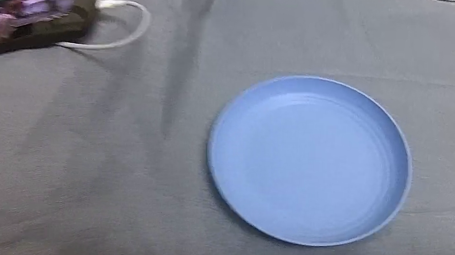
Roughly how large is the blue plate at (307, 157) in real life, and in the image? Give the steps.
Actual size ≈ 20.0 cm
Edges: (208, 161), (411, 161)
Apparent size = 411 − 208 = 203 px
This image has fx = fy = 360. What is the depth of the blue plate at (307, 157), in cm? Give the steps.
Depth = focal length × actual size / apparent size = 360 × 20.0 / 203 = 35.5 cm
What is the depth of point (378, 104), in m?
0.363
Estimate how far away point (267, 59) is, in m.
0.439
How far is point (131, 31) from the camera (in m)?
0.282
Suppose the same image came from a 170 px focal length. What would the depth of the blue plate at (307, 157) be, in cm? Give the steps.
Depth = focal length × actual size / apparent size = 170 × 20.0 / 203 = 16.7 cm
